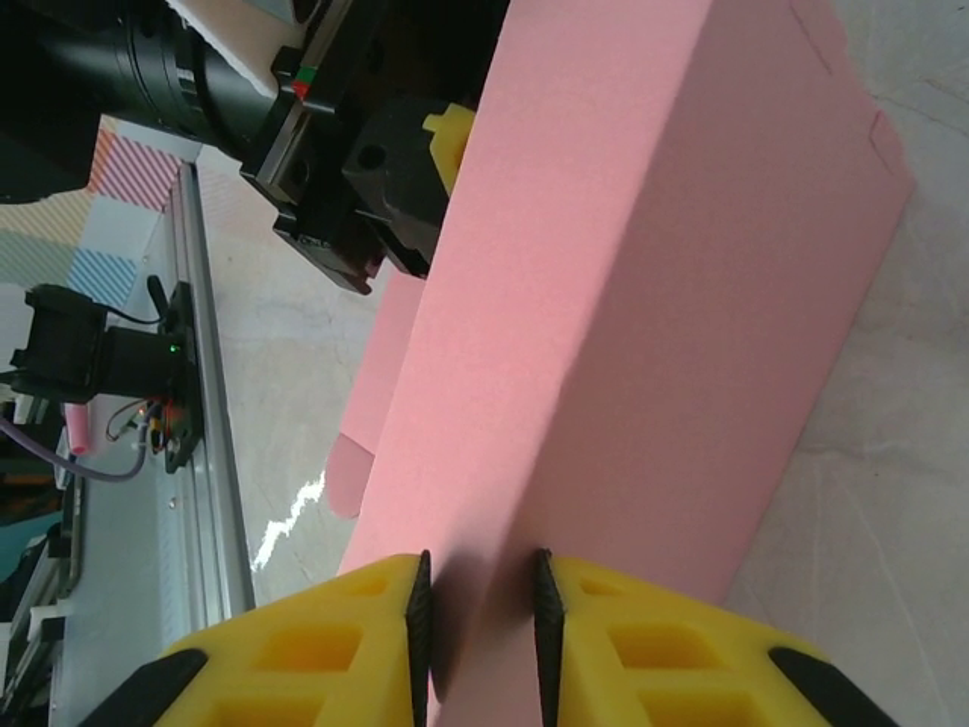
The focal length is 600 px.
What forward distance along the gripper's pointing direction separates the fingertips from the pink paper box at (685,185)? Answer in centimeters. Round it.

2cm in the pointing direction.

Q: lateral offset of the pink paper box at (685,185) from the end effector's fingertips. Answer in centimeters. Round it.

Maybe 3cm to the right.

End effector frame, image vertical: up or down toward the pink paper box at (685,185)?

It has to go up to point at the pink paper box at (685,185).

